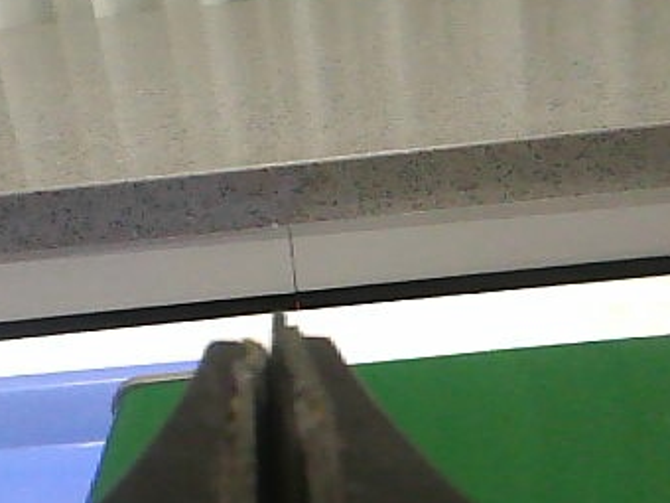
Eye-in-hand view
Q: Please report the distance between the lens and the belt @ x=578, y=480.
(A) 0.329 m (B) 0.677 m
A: (A) 0.329 m
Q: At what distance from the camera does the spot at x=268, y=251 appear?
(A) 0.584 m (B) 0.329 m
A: (A) 0.584 m
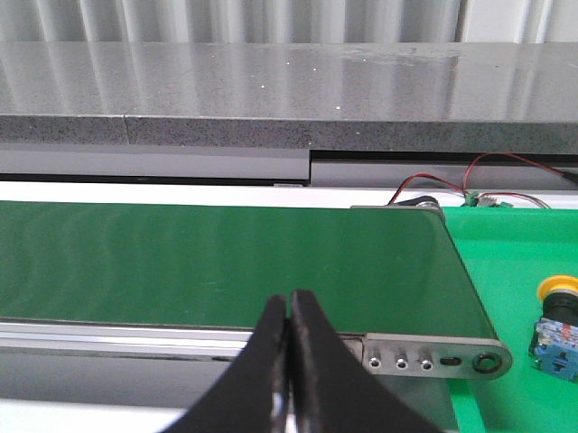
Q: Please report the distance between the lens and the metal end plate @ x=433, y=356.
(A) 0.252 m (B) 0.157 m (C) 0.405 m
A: (A) 0.252 m
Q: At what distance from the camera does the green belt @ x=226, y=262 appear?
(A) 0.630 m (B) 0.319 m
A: (B) 0.319 m
